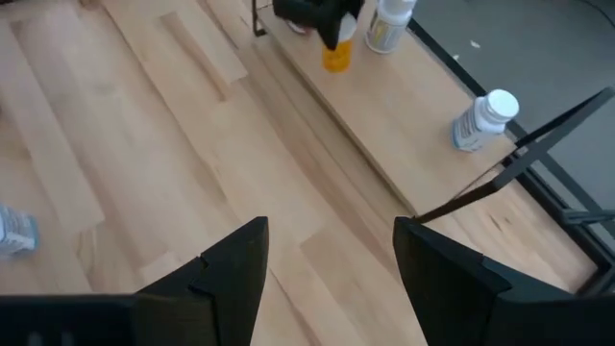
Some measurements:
Query: Would at least one of these be false in the camera view: 'the white cap @ (503, 104) is right of the gripper', 'the gripper is left of the white cap @ (503, 104)'?
Result: no
Query: If the camera were rotated 180 degrees about its viewing axis, would the white-capped white bottle @ (479, 125) appear to the right of the gripper?
Result: no
Query: If I add a logo on one half, which half keeps it off the white cap @ (503, 104), left or right?
Result: left
